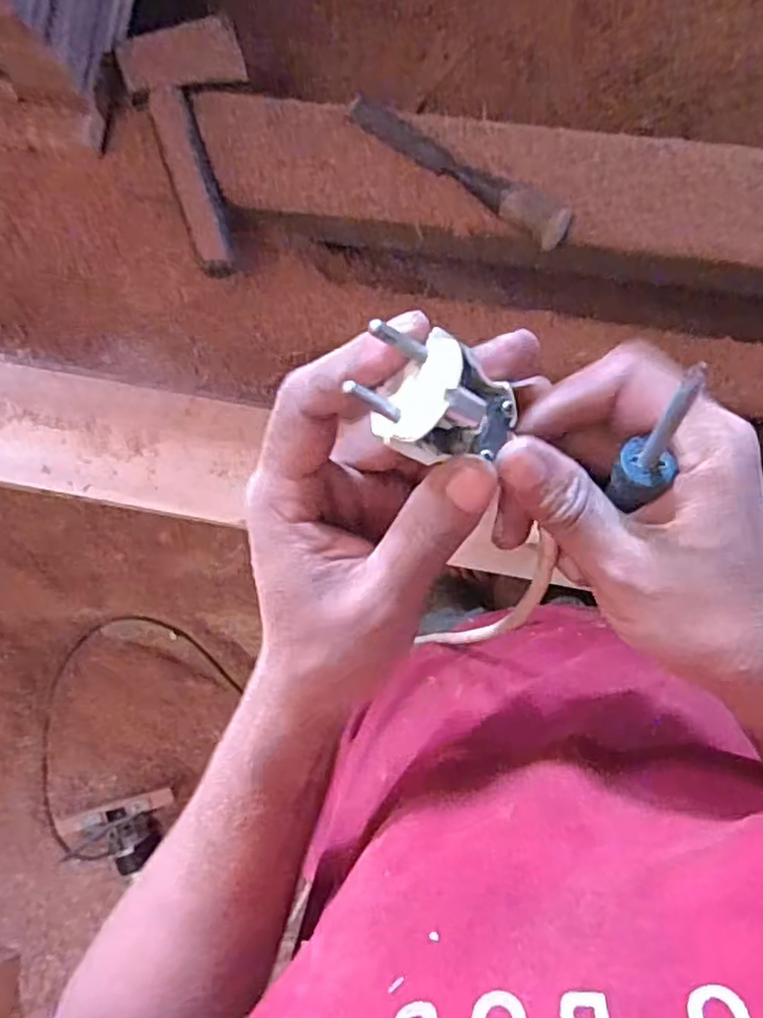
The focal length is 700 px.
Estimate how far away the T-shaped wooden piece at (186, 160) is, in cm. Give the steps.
Endpoints: (143, 33), (233, 271)
Physical size ~ 24.9 cm
Size in pixels = sqrt((233 - 143)**2 + (271 - 33)**2) = 254 px
Distance from the camera = focal length * physical size / size in pixels = 700 * 24.9 / 254 = 68.6 cm
